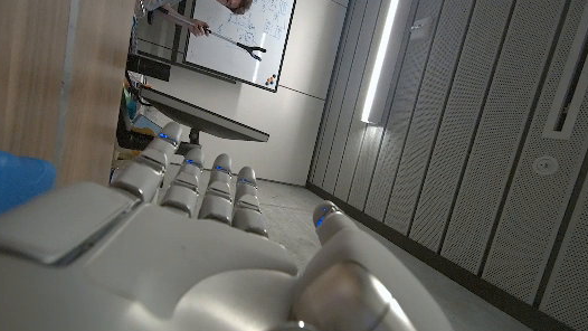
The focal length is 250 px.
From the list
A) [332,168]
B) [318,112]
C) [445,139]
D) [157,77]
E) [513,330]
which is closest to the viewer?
[157,77]

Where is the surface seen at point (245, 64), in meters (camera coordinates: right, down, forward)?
(-0.410, -0.773, 2.003)

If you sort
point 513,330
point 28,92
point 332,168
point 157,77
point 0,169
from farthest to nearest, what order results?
point 332,168 > point 513,330 > point 157,77 > point 28,92 > point 0,169

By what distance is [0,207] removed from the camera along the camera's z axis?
0.405 ft

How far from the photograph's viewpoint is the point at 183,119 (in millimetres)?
687

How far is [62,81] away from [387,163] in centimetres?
190.0

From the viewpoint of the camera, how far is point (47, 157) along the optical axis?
0.703ft

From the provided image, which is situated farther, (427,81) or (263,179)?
(263,179)

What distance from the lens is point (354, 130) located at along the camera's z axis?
7.354ft

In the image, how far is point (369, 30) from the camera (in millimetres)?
2263

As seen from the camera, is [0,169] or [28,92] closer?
[0,169]

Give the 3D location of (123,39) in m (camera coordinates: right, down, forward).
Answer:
(-0.298, -0.203, 0.397)

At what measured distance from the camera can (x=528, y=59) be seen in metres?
1.282

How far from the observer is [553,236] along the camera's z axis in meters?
1.132

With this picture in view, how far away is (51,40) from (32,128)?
0.071m

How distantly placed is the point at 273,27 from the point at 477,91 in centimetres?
147.3

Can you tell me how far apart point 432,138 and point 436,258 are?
2.150 ft

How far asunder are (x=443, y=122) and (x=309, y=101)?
1.312 meters

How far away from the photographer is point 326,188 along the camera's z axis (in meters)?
2.455

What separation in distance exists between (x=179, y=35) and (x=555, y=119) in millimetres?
2162

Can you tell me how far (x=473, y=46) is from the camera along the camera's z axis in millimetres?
1503

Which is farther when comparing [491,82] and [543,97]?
[491,82]

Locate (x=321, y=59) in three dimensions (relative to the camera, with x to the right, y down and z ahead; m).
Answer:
(0.266, -1.004, 2.581)
